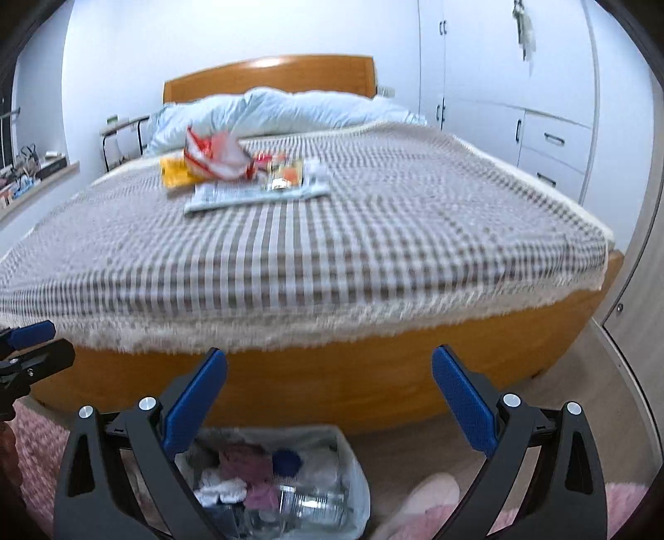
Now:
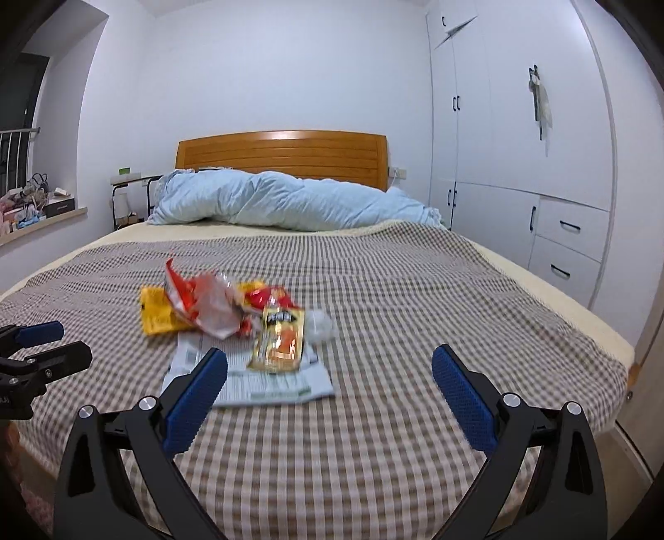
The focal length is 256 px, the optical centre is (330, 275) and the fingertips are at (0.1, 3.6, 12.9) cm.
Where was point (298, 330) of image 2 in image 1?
[298, 171]
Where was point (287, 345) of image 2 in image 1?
[289, 179]
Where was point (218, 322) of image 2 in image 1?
[230, 168]
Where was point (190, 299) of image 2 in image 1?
[208, 150]
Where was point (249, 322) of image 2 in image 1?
[255, 169]
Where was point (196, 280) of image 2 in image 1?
[212, 140]
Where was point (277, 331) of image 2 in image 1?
[280, 171]
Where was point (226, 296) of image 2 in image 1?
[238, 148]
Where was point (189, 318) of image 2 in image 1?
[206, 166]
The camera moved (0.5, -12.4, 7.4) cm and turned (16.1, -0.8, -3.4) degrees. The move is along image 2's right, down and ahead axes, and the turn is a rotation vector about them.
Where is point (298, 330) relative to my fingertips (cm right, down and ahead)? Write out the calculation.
Same point in image 1: (298, 171)
Lens distortion: too large to triangulate
Depth by eye ≈ 31.9 cm
Right of the camera ≈ -4.1 cm
Down from the camera ≈ 7.1 cm
From the fingertips = (right, down, depth) - fingertips = (-4.1, 7.1, 31.9) - (0.1, 3.6, 12.9) = (-4.2, 3.5, 19.0) cm
Would the fingertips close on that exact spot? no
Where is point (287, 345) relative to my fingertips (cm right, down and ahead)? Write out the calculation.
Same point in image 1: (289, 179)
Lens distortion: too large to triangulate
Depth by eye ≈ 29.6 cm
Right of the camera ≈ -5.1 cm
Down from the camera ≈ 8.4 cm
From the fingertips = (right, down, depth) - fingertips = (-5.1, 8.4, 29.6) - (0.1, 3.6, 12.9) = (-5.2, 4.8, 16.7) cm
Would the fingertips close on that exact spot? no
